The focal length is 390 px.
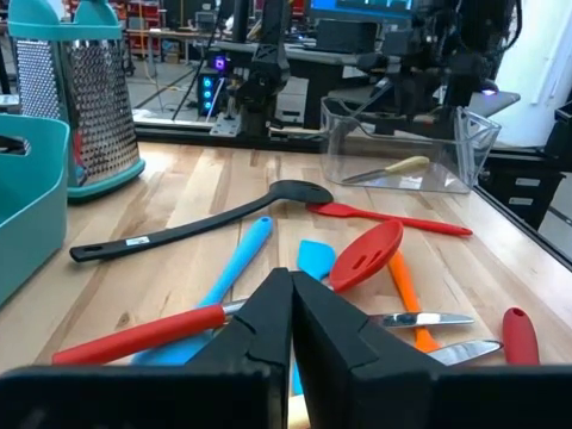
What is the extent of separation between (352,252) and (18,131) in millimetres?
357

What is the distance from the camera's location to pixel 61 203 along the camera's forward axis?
341 mm

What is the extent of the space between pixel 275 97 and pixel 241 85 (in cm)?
6.8

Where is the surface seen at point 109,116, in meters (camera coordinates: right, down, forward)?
(-0.225, -0.125, 0.473)

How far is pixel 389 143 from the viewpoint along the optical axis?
0.626 meters

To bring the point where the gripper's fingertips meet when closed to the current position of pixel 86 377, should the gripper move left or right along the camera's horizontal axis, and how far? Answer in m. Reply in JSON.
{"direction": "left", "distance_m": 0.019}

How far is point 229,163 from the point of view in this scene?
0.647 metres

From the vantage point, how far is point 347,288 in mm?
350

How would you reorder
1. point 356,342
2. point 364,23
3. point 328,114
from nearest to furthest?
point 356,342 < point 328,114 < point 364,23

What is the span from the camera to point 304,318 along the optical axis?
0.085m

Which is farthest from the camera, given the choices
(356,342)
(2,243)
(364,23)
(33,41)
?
(364,23)

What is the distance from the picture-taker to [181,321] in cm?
26.7

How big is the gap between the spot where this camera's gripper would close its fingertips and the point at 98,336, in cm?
23.6

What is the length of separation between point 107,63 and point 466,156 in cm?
54.7

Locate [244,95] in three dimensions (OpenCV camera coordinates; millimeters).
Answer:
(-75, -213, 690)

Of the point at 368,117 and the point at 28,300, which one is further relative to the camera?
the point at 368,117

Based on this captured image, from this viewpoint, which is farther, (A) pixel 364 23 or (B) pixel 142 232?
(A) pixel 364 23

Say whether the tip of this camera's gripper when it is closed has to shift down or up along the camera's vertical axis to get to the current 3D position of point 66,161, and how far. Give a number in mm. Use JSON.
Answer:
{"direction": "up", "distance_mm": 68}

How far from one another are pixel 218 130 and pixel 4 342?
0.551 meters

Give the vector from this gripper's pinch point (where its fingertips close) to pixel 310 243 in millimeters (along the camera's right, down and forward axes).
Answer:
(25, 12, 321)

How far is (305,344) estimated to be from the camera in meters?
0.085

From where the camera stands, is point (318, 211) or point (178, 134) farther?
point (178, 134)

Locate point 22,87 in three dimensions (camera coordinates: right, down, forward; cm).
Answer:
(-30.9, -14.9, 42.5)

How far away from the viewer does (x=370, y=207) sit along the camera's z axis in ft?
1.788

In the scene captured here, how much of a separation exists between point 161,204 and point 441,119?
1.696 feet

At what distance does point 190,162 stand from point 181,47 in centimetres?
406.2

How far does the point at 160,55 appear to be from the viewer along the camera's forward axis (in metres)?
4.111
